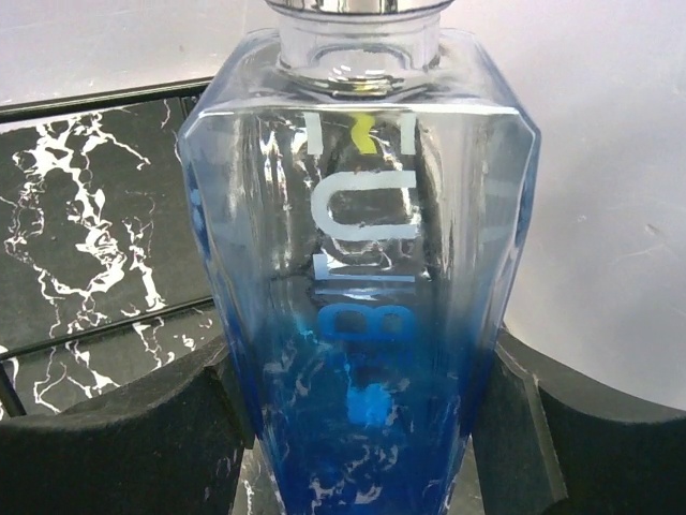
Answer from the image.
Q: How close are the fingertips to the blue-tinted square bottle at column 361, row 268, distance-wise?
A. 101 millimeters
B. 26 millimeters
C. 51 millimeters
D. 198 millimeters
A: C.
